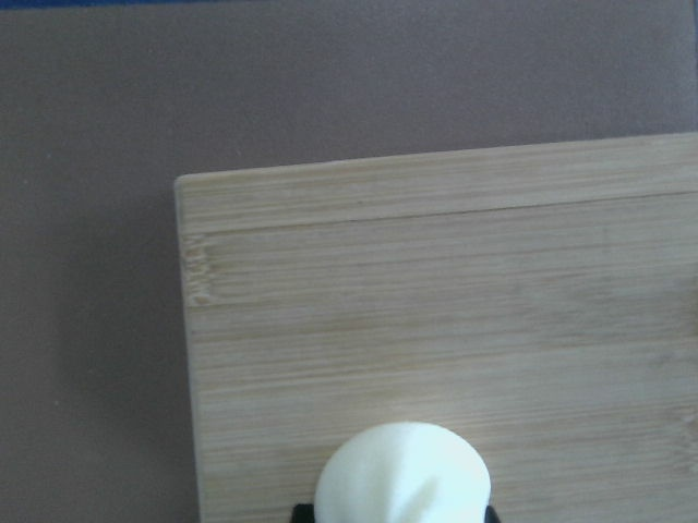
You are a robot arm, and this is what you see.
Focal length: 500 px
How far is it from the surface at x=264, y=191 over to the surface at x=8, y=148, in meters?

Straight line: 0.095 meters.

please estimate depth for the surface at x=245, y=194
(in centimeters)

Roughly 16.1 centimeters.

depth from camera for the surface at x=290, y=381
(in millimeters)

Its depth is about 160 millimeters.

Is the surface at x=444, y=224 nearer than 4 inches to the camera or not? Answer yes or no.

No.

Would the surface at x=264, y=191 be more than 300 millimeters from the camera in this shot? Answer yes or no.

No.

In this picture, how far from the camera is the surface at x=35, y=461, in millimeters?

Depth: 175 millimeters.

